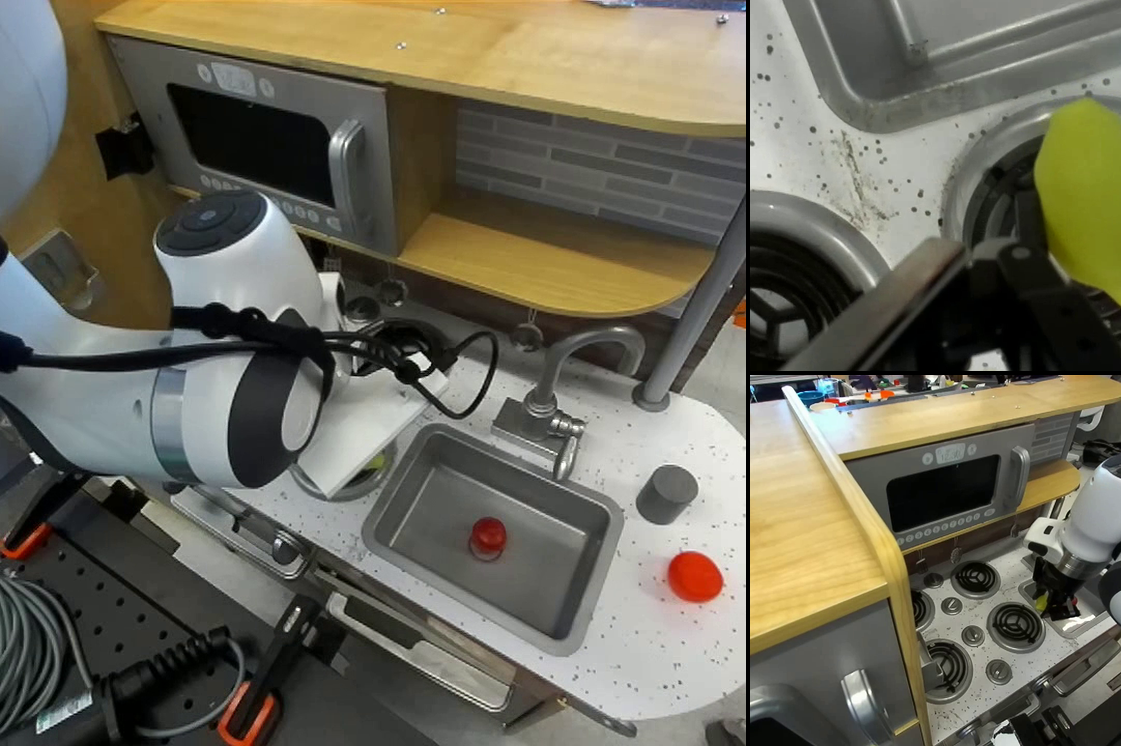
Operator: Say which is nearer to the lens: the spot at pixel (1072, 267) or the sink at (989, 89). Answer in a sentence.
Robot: Between the sink at (989, 89) and the spot at pixel (1072, 267), the nearer to the camera turns out to be the spot at pixel (1072, 267).
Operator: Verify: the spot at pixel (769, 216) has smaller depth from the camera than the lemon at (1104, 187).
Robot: No
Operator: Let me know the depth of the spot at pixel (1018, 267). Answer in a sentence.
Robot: The spot at pixel (1018, 267) has a depth from the camera of 118 millimetres.
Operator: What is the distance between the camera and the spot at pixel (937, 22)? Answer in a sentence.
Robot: In this image, the depth of the spot at pixel (937, 22) is roughly 279 millimetres.
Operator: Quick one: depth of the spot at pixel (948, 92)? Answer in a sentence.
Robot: Seen from the camera, the spot at pixel (948, 92) lies at a depth of 234 millimetres.
